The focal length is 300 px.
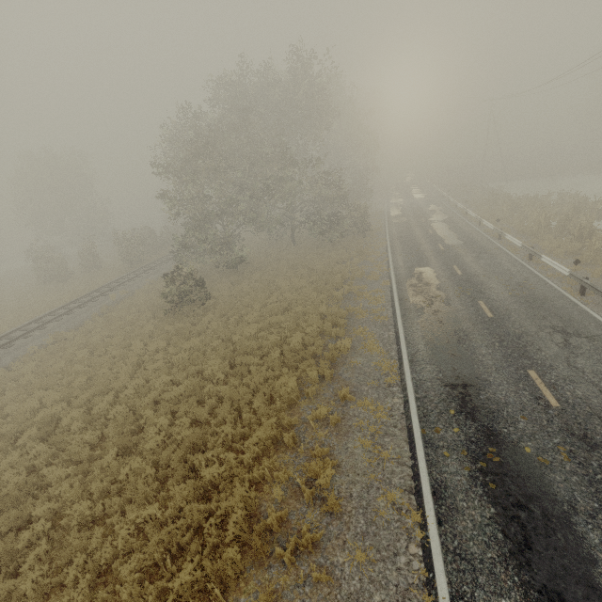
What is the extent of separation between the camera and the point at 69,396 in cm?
1261

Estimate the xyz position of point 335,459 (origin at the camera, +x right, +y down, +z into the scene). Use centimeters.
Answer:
(91, 421, 800)

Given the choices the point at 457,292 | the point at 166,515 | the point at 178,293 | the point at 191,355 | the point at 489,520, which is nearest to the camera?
the point at 489,520

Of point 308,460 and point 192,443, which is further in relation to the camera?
point 192,443

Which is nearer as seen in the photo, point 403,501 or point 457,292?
point 403,501

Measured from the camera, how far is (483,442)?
7492mm

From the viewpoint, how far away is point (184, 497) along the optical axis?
7488mm

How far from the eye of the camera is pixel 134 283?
2594 centimetres

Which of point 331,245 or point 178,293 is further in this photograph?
point 331,245

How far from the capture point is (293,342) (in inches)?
521

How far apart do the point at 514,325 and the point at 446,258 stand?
29.5 feet

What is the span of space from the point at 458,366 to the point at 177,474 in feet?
30.0

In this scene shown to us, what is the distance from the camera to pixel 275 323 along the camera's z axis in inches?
610

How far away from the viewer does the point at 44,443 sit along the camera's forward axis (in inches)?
417

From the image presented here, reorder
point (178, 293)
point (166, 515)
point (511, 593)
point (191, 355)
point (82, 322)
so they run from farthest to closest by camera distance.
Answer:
point (82, 322) > point (178, 293) > point (191, 355) > point (166, 515) > point (511, 593)

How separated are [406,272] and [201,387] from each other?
45.0 ft

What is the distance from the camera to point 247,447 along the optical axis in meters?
8.83

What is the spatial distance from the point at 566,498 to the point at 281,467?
6.24 m

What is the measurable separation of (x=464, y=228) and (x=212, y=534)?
1088 inches

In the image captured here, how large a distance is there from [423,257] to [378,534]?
17.8m

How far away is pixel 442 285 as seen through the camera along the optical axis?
52.7 ft
